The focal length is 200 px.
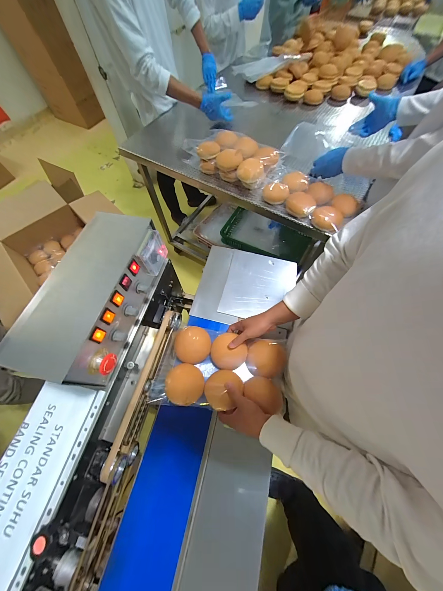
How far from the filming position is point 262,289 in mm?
664

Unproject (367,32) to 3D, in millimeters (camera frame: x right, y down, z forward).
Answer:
(918, -1649, 1278)

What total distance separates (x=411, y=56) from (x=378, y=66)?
23.3cm

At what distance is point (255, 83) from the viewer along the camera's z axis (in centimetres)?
107.7

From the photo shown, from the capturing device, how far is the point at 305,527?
1005 mm

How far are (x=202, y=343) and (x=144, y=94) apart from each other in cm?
116.2

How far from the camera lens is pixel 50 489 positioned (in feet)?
1.155

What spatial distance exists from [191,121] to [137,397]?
4.105 feet

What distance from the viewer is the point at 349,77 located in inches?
40.36

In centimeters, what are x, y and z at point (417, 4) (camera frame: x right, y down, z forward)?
(132.0, -195.1, 136.7)

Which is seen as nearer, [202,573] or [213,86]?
[202,573]

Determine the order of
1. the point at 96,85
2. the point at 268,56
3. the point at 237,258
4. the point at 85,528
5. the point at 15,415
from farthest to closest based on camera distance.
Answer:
1. the point at 96,85
2. the point at 15,415
3. the point at 268,56
4. the point at 237,258
5. the point at 85,528

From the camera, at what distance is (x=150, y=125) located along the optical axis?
3.430 feet

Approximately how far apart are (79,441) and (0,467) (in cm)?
13.8

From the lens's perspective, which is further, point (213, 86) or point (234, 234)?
point (234, 234)

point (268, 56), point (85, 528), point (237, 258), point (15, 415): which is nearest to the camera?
point (85, 528)

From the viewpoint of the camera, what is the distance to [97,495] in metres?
0.390

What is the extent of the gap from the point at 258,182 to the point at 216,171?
178mm

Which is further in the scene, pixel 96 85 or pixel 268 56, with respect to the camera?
pixel 96 85

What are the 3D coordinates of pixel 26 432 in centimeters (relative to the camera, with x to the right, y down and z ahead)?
(-37.5, 26.3, 39.2)

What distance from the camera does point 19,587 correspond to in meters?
0.304

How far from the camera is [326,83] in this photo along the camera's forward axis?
1.016m

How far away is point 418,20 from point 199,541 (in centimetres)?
273.6
